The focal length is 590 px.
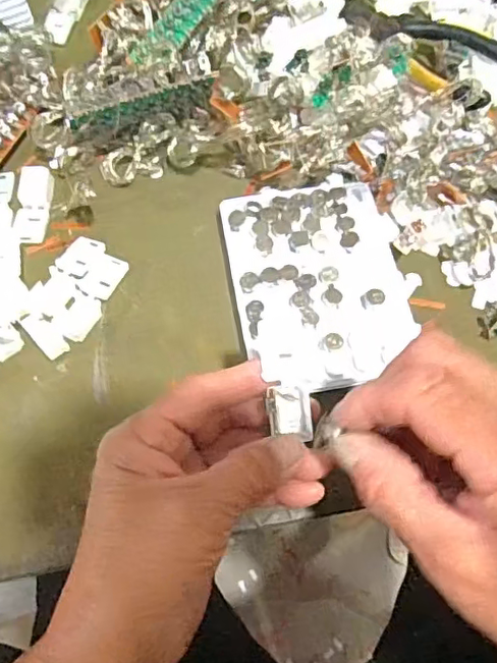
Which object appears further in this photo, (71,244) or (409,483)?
(71,244)

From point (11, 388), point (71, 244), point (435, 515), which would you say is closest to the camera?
point (435, 515)

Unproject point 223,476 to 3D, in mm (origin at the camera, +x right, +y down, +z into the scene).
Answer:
(-10, 57, 234)

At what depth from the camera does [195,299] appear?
353 millimetres

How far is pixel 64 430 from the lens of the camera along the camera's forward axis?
12.49 inches

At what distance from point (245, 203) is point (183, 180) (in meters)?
0.053

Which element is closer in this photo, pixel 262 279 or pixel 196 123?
pixel 262 279

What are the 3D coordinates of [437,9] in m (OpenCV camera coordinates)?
(0.142, -0.243, 0.453)

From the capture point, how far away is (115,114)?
0.365m

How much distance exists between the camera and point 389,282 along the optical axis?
1.147ft

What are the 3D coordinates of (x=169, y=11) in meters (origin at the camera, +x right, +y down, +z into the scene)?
(-0.052, -0.211, 0.390)

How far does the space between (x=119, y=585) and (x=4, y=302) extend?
19.0 cm

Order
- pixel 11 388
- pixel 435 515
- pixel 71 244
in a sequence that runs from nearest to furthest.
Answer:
1. pixel 435 515
2. pixel 11 388
3. pixel 71 244

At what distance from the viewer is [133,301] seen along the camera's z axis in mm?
351

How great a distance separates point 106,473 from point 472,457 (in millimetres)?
135

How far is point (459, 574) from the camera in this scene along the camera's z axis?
0.201m

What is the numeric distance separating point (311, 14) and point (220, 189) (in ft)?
0.504

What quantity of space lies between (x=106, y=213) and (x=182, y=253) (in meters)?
0.058

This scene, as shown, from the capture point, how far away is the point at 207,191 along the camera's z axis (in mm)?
388

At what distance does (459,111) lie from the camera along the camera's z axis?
39.3 cm

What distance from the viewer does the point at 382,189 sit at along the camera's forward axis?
1.213 feet

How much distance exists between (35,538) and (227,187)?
0.782ft

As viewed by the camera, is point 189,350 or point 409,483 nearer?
point 409,483
